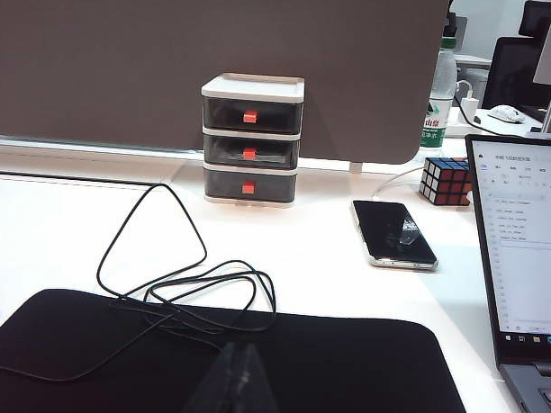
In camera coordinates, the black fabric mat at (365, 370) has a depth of 31.0 cm.
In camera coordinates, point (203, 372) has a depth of 29.9 cm.
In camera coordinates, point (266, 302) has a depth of 38.3 cm.
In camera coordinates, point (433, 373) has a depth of 30.9 cm.
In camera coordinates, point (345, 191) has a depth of 64.2 cm.
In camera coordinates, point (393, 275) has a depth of 43.5 cm.
